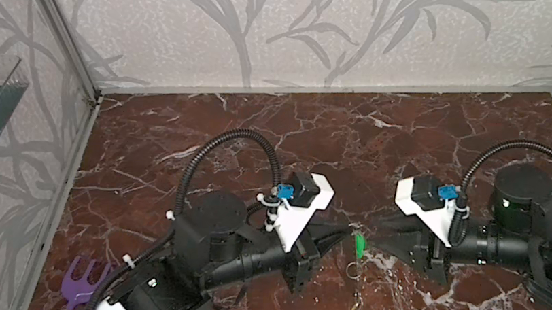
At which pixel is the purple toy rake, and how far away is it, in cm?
(75, 292), 90.0 cm
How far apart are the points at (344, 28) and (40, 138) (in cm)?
70.4
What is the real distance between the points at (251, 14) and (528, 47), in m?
0.66
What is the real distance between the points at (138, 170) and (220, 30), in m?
0.36
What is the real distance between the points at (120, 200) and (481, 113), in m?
0.84
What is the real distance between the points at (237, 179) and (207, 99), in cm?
25.4
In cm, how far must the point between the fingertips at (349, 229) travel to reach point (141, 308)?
27.2
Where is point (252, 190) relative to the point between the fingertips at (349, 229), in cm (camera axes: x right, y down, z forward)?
-17.2, -0.7, 40.8
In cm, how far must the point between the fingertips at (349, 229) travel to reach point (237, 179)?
47.4
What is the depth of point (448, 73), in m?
1.26
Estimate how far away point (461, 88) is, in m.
1.27
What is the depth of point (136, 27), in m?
1.13
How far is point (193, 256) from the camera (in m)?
0.51
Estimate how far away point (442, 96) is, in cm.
124.6
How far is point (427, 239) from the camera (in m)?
0.59
